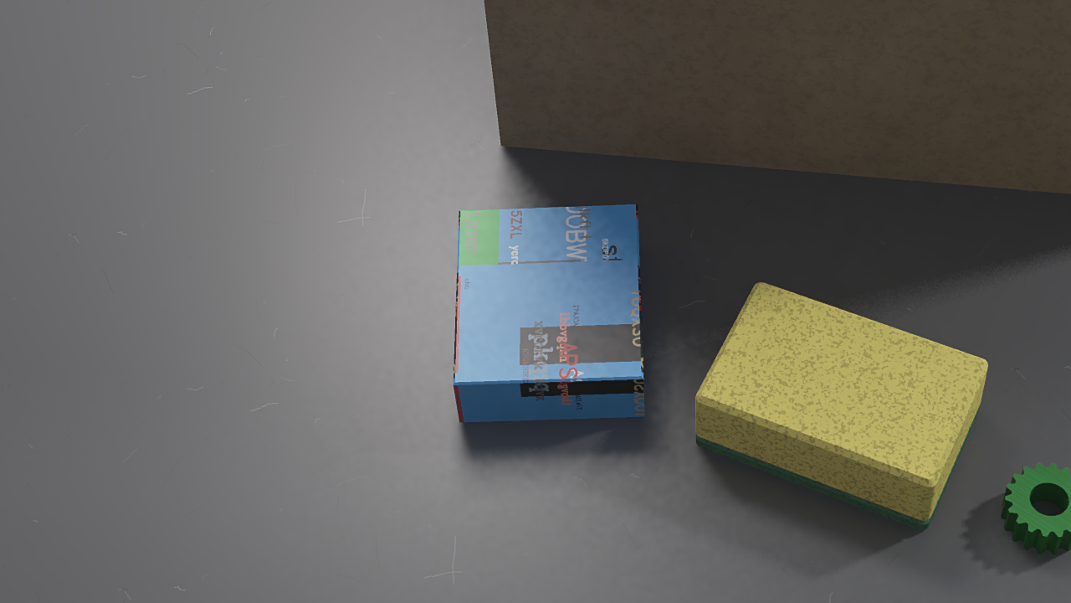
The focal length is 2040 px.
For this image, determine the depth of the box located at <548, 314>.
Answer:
785 millimeters
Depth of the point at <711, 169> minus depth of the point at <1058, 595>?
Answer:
127 millimeters
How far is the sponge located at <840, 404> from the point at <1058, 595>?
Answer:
102 millimeters
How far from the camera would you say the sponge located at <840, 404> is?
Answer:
745 millimeters
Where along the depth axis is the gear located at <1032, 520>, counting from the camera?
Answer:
735 millimeters
